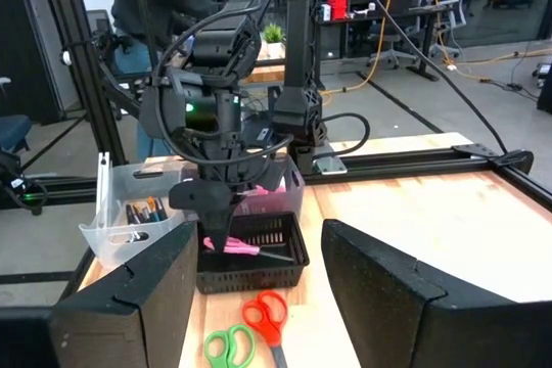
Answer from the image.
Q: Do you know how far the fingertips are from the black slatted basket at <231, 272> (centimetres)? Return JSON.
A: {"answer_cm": 31.6}
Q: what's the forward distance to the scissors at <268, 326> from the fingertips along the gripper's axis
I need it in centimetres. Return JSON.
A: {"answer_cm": 20.6}
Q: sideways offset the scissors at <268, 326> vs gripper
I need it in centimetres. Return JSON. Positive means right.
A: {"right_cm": 2.7}
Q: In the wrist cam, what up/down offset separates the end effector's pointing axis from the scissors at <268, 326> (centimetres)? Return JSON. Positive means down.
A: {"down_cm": 23.7}
